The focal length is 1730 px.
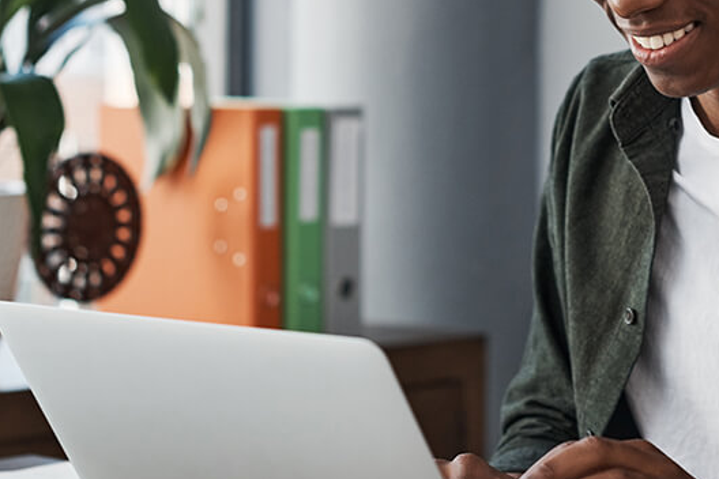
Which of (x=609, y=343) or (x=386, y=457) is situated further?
(x=609, y=343)

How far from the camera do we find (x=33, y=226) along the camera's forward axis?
229 centimetres

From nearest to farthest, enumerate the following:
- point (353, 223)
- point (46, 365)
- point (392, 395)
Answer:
point (392, 395) < point (46, 365) < point (353, 223)

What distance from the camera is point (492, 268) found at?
112 inches

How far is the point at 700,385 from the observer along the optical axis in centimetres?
160

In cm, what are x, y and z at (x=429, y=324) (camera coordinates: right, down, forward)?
(12, 14, 286)

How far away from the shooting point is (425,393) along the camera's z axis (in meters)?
2.60

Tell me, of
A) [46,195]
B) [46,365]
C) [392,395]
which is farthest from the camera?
[46,195]

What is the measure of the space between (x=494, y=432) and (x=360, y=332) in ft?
1.18

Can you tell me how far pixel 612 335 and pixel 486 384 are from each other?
1207 millimetres

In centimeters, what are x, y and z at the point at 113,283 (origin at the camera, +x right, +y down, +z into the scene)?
(-35, 6, 249)

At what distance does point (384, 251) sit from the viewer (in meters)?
2.92

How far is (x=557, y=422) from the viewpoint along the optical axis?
1.71 metres

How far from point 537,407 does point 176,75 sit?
816 mm

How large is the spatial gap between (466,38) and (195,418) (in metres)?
1.81

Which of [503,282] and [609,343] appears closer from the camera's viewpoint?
[609,343]

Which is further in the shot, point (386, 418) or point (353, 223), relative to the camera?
point (353, 223)

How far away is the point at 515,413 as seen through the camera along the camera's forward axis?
175cm

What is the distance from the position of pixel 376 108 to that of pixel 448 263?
0.28 m

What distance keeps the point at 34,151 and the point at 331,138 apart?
0.59 metres

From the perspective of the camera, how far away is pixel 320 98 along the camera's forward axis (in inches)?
115

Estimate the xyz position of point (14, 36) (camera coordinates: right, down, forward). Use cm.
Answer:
(-58, -35, 297)

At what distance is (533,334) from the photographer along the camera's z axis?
71.6 inches
